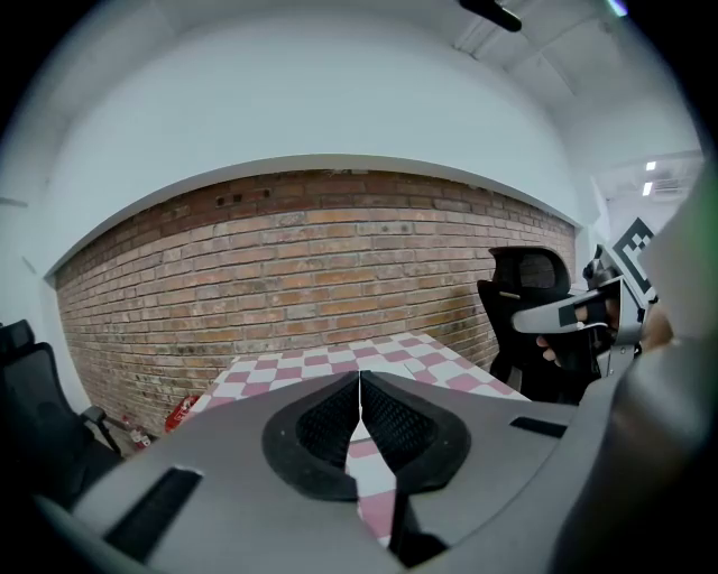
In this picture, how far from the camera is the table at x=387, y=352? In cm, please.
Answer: 57.3 cm
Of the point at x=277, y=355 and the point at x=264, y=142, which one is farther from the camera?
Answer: the point at x=277, y=355
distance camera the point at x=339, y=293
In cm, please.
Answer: 64.1 cm
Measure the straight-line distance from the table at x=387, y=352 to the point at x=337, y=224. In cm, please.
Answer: 50.5 cm
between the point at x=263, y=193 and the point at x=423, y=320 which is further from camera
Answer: the point at x=423, y=320
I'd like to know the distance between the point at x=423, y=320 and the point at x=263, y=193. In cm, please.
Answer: 84.6 cm
